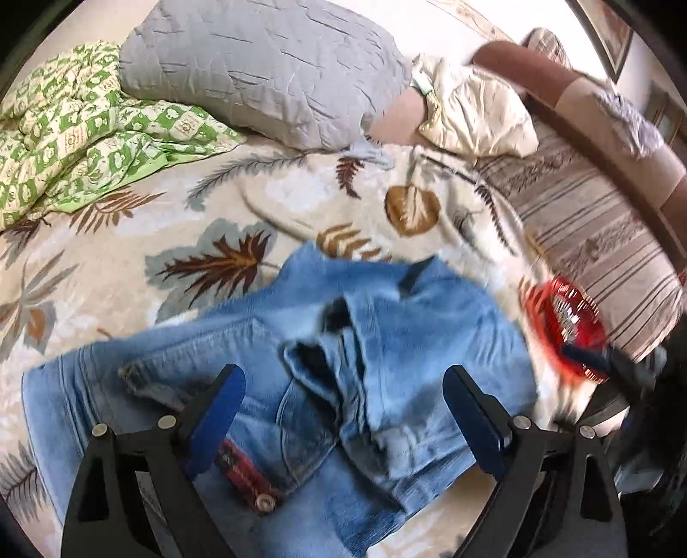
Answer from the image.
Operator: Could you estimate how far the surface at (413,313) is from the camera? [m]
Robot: about 0.189 meters
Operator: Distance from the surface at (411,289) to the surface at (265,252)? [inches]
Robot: about 6.0 inches
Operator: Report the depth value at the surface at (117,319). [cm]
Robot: about 17.1 centimeters
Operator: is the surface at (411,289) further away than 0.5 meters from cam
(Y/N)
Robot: N
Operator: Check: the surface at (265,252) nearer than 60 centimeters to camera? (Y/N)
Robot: Y
